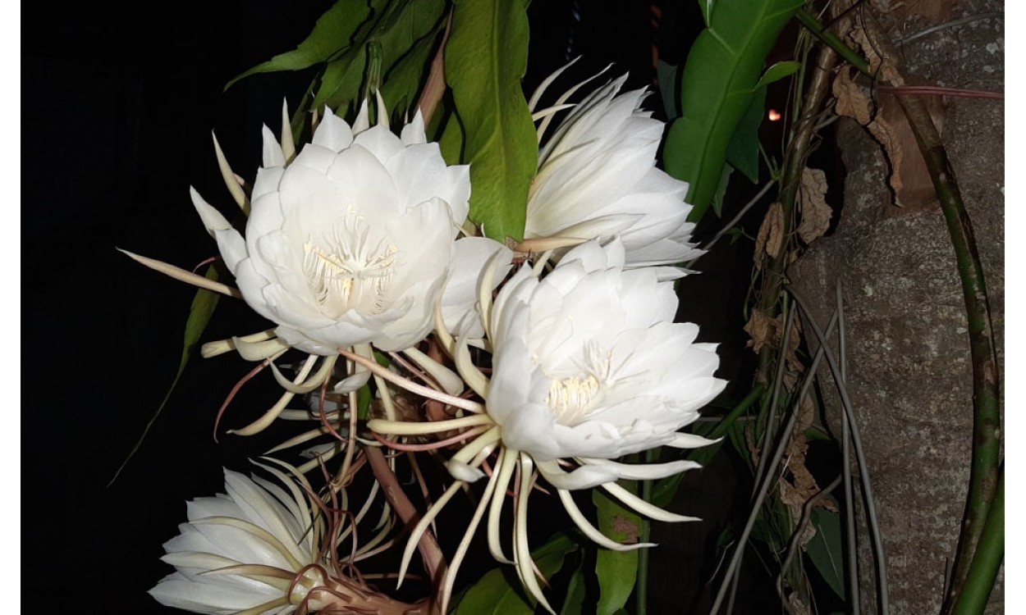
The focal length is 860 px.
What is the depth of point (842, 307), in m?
0.756
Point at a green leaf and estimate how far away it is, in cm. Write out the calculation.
Pixel: (187, 351)
Edges: (109, 486), (216, 271)
Size in the image = √((216 − 109)² + (486 − 271)²) = 240 px
Actual size ≈ 16.2 cm
Distance = focal length × actual size / size in the image = 860 × 16.2 / 240 = 58.0 cm
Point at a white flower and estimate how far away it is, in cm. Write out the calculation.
Pixel: (347, 237)
Edges: (250, 304), (466, 167)
Size in the image = √((466 − 250)² + (304 − 167)²) = 256 px
Actual size ≈ 14.4 cm
Distance = focal length × actual size / size in the image = 860 × 14.4 / 256 = 48.4 cm
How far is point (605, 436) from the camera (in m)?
0.458
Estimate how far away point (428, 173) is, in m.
0.483
